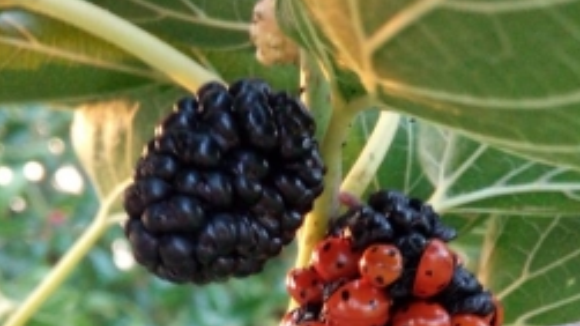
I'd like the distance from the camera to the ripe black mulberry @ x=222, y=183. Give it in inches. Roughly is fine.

5 inches

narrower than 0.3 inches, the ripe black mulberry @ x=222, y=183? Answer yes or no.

No

